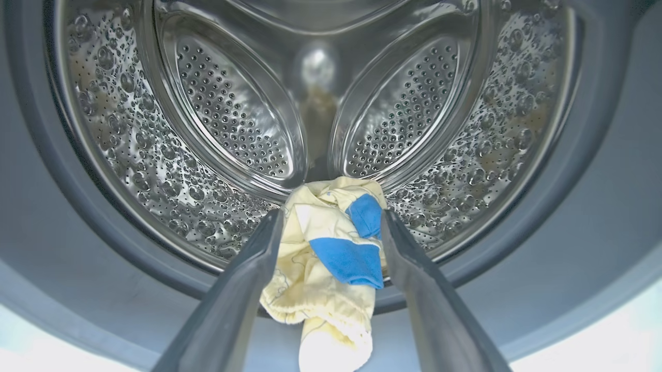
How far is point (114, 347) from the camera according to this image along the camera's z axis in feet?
0.446

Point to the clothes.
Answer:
(321, 258)

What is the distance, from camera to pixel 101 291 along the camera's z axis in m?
0.149
